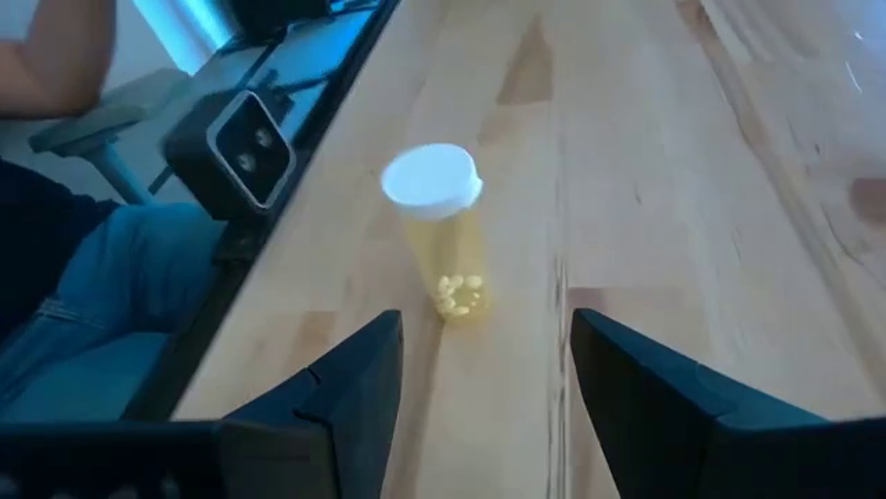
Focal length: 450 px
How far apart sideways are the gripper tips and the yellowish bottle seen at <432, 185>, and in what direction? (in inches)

Left 0.6 in.

